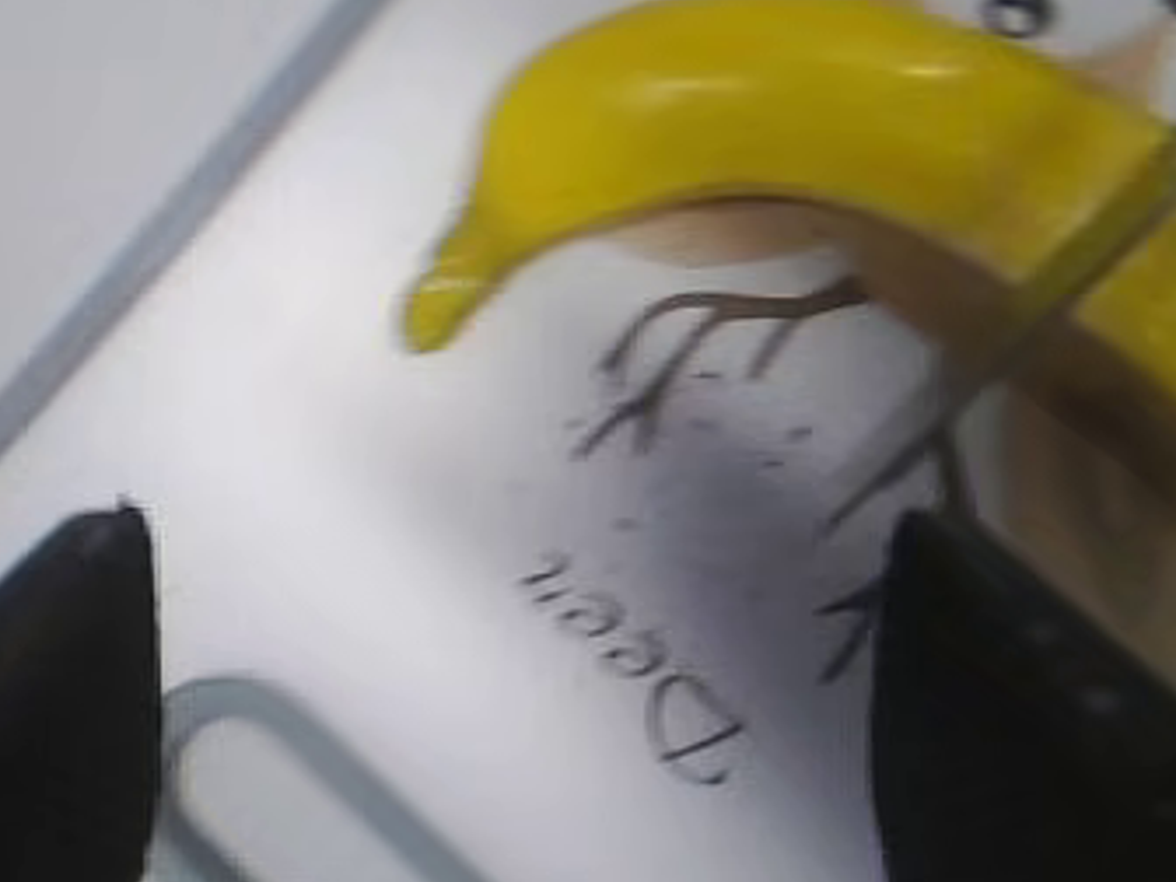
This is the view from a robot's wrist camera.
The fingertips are 186 mm off the table.
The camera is 307 mm above the table.
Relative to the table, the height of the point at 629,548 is 0 mm.
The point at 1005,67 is 27 mm above the table.
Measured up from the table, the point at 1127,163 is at 28 mm.
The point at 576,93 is 30 mm above the table.
